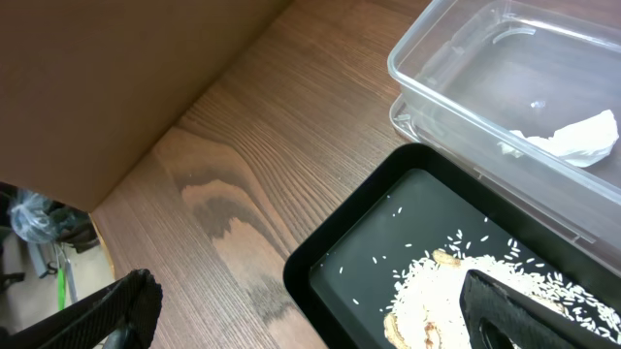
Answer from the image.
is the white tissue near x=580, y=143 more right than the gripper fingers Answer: Yes
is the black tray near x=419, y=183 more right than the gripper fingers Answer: Yes
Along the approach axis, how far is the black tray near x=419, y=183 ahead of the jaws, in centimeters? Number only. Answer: 21.2
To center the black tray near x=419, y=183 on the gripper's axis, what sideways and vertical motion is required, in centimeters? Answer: 11.0 to the right / 7.6 down
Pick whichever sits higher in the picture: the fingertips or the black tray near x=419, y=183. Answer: The black tray near x=419, y=183
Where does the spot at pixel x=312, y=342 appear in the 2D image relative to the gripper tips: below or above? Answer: Below
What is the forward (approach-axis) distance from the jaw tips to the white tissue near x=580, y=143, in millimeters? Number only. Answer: 164
